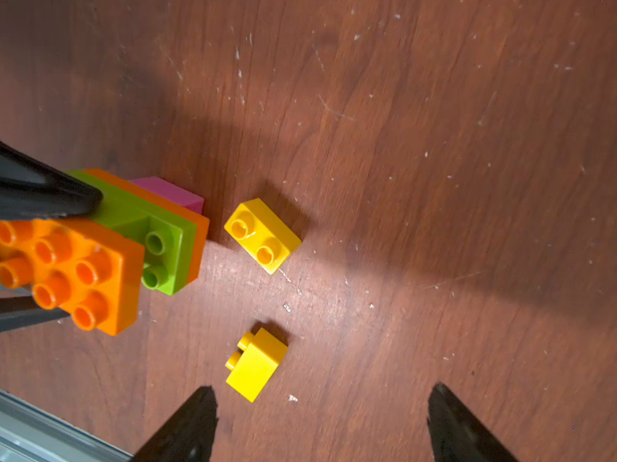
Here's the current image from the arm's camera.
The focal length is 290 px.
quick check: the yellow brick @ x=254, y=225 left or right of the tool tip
Left

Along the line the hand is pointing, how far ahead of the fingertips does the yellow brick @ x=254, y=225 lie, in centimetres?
~5.5 centimetres

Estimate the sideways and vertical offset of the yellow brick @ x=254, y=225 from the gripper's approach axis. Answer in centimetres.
Left: 3.2 centimetres, then up: 3.6 centimetres

